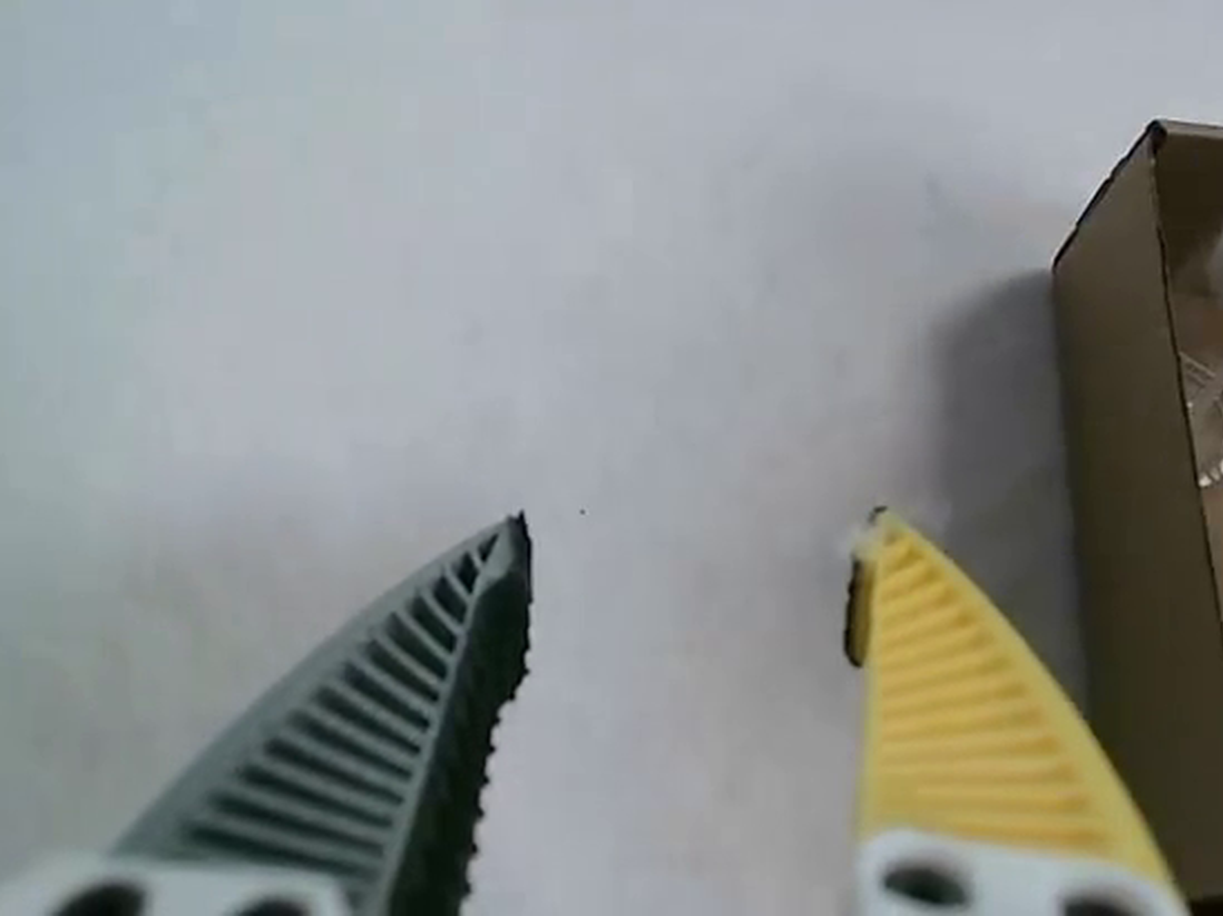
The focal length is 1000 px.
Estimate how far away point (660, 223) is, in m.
0.273
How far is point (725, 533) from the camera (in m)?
0.227
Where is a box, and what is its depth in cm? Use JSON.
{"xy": [1163, 716], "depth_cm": 18.1}
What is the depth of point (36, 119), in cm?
27.6
